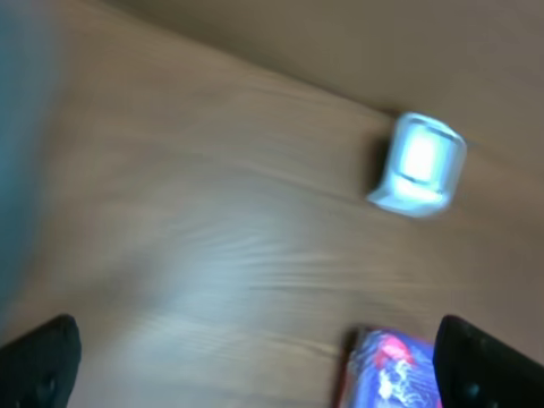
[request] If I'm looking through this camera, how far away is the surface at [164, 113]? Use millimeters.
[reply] 486mm.
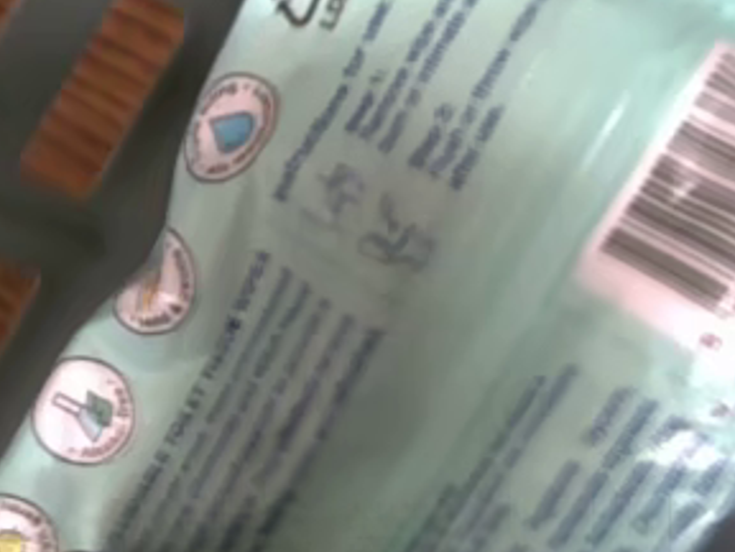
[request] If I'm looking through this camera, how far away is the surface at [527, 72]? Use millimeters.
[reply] 78mm.
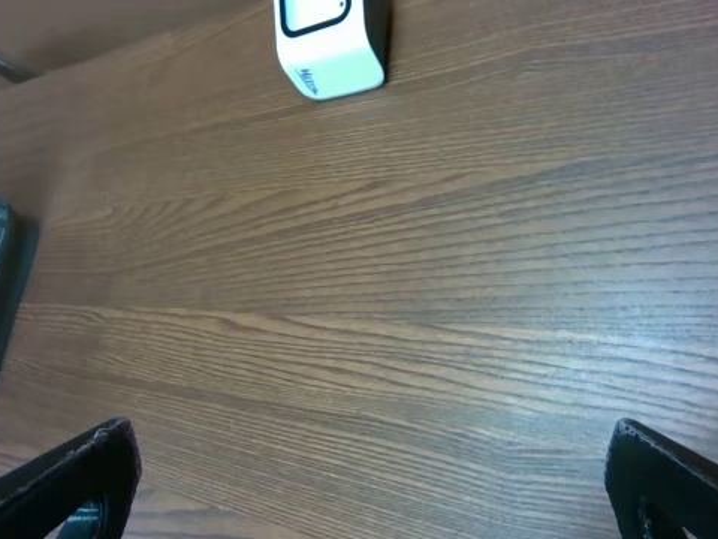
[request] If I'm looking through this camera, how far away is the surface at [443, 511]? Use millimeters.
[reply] 317mm.
